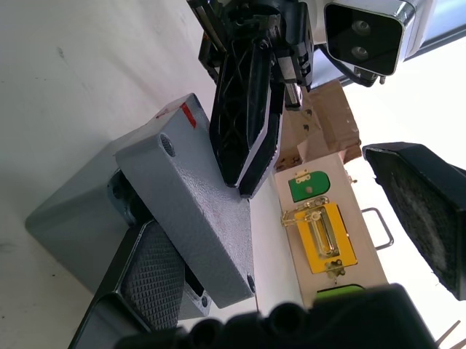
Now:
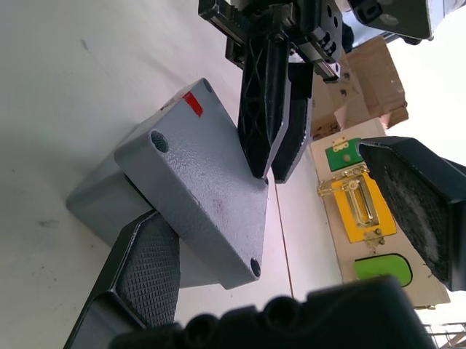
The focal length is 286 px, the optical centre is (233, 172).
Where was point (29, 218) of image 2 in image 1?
out of view
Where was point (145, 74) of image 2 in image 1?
[122, 90]
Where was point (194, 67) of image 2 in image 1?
[169, 88]
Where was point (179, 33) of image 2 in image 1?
[157, 54]
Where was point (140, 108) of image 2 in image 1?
[114, 125]
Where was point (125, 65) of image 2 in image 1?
[103, 78]
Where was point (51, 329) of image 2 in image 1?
out of view
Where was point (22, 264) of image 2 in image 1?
out of view
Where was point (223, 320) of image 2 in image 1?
on the gripper
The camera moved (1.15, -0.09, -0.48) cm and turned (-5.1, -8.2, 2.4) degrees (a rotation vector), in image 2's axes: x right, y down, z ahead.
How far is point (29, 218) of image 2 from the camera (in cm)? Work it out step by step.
Same point in image 1: out of view, so can't triangulate
Depth by eye ≈ 10.6 cm
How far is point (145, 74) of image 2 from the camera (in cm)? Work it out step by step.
Same point in image 1: (122, 90)
Lens distortion: small
With the camera's turn undone = (122, 90) rotated by (5.1, 8.2, -2.4) degrees = (161, 70)
Shift in x = 161 − 145 = 16 px
Pixels from centre = 161 − 233 = -72 px
Depth = (focal length × move right − pixels from centre × move ahead) / shift = (286 × 1.15 − (-72) × (-0.48)) / 16 = (328.9 − 34.56) / 16 = 294.34 / 16 = 18.4 cm
